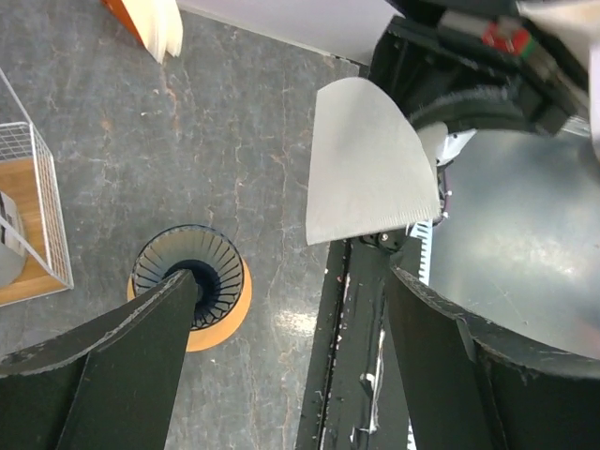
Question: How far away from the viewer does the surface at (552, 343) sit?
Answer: 0.628 m

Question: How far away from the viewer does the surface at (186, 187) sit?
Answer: 0.590 m

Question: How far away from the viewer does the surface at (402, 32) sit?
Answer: 0.218 m

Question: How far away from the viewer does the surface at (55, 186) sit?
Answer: 0.541 m

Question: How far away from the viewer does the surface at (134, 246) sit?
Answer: 0.542 m

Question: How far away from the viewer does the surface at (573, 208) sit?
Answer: 0.740 m

